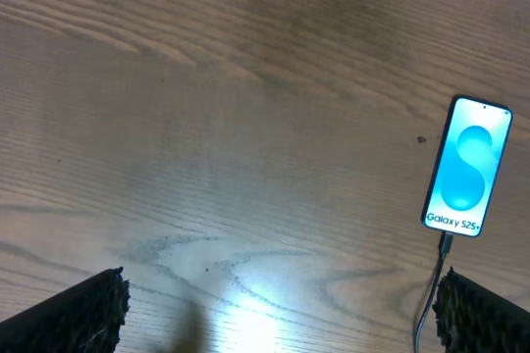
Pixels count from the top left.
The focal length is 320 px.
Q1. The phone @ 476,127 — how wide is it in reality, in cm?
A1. 7.5 centimeters

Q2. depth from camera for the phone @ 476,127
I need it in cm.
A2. 37.3 centimeters

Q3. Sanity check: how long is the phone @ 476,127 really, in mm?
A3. 160 millimeters

